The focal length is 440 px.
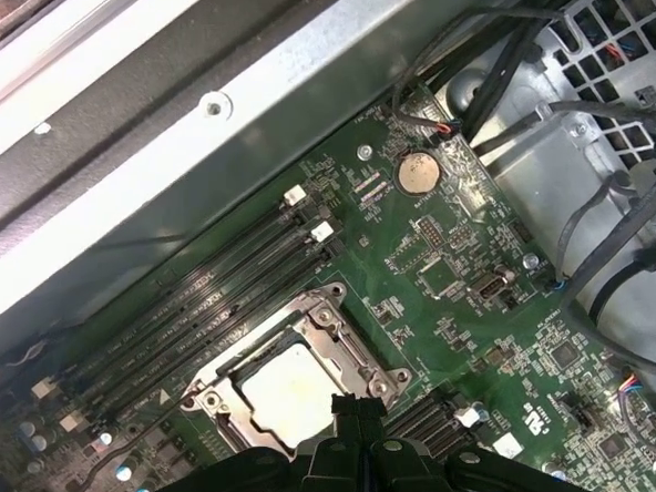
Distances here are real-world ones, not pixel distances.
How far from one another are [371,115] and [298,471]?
164 millimetres

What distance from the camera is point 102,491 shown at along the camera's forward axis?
0.743ft

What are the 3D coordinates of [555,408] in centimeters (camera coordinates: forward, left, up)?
(23.1, -12.2, -8.7)

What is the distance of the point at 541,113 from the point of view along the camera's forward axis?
0.749 ft

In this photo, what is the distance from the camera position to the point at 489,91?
224 mm

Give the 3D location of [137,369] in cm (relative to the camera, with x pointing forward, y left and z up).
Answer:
(22.1, 9.6, -6.2)

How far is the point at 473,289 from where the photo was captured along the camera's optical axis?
22.4 cm

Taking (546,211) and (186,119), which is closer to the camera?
(186,119)

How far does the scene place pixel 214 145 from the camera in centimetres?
6.9

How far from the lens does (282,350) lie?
0.714 feet

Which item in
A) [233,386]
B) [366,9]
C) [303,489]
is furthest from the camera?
[233,386]

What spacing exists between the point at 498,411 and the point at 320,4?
22.5 centimetres

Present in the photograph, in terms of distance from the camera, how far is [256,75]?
0.068m

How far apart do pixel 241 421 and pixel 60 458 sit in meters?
0.097

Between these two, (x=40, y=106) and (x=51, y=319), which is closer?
(x=51, y=319)

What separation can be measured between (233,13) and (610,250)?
163mm

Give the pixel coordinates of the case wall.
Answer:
(255,99)

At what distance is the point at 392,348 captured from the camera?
226 millimetres
